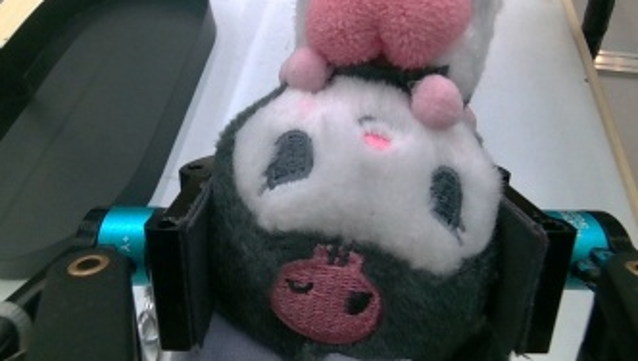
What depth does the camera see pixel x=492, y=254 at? 71 millimeters
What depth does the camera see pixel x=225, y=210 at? 69 millimeters
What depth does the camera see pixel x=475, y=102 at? 316 millimeters
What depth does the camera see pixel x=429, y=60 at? 68 millimeters
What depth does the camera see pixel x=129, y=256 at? 70 millimeters
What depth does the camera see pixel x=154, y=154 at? 269 millimeters
